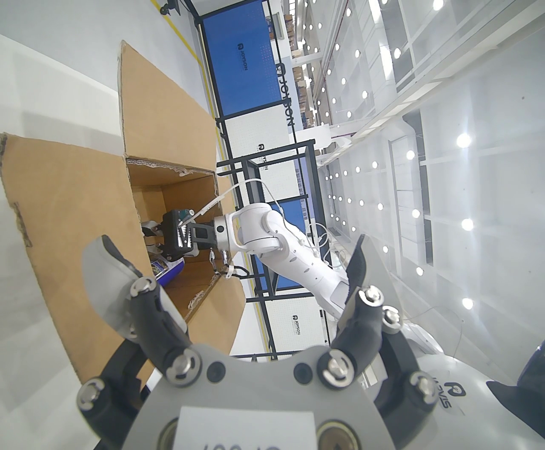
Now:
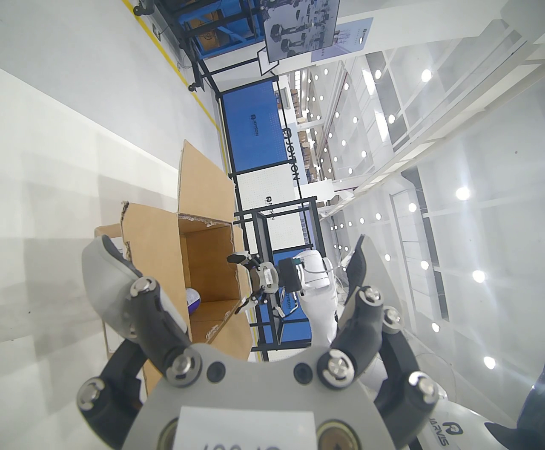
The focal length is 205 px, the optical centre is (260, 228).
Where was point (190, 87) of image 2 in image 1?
[163, 10]
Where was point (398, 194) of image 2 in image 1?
[397, 141]
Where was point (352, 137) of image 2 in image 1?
[353, 75]
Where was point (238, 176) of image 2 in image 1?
[227, 121]
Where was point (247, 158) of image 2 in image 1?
[235, 99]
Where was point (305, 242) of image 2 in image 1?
[300, 193]
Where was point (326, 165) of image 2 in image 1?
[324, 108]
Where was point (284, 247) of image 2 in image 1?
[277, 199]
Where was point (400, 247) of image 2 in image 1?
[394, 196]
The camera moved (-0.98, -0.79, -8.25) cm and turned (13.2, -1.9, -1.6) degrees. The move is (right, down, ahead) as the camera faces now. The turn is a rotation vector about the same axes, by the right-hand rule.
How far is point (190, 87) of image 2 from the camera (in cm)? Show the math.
Same point in image 1: (163, 10)
Lens distortion: too large to triangulate
Depth ≈ 247.5 cm
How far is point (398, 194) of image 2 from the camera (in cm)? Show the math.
Same point in image 1: (397, 141)
Lens distortion: small
Corrected for the turn = (397, 141) rotated by (-13.2, 1.9, 1.6) degrees = (399, 195)
Shift in x = 399 - 398 = 1 px, too small to triangulate
Depth ≈ 463.3 cm
